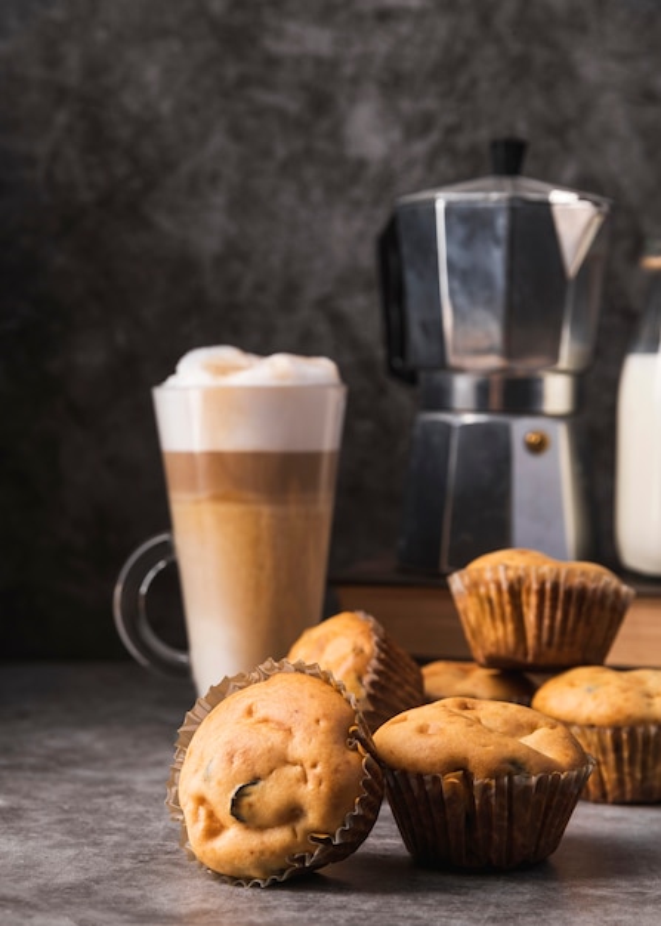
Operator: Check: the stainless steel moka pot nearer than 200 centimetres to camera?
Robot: Yes
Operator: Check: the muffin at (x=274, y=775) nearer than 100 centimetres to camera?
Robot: Yes
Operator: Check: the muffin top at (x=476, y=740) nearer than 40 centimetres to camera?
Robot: No
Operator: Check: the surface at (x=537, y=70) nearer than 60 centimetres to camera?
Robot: No
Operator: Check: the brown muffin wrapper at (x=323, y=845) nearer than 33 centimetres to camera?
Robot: No
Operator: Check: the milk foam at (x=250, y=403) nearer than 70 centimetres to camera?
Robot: No
